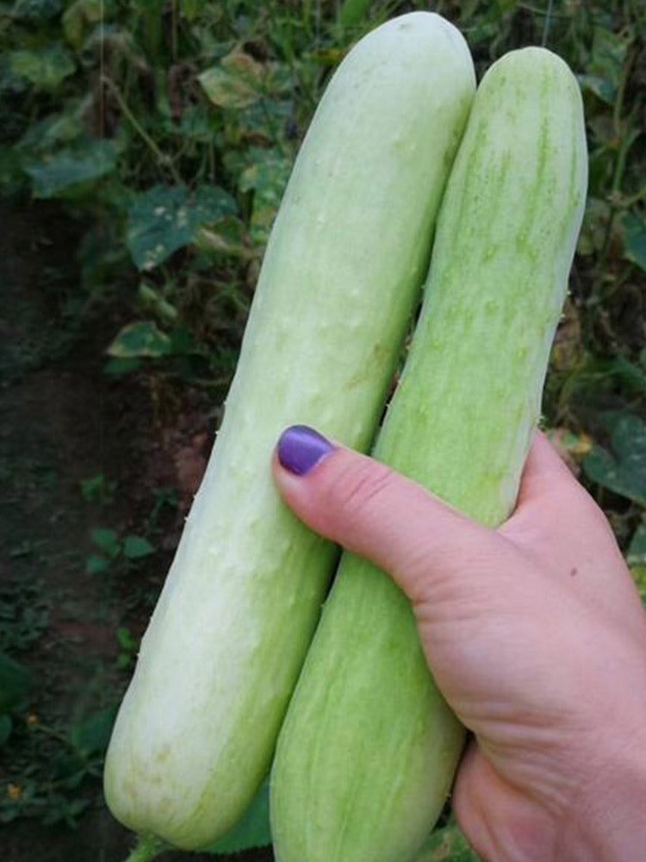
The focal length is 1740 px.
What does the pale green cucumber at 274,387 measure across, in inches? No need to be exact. 2
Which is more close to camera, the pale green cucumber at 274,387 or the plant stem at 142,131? pale green cucumber
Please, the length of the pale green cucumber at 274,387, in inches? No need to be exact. 12
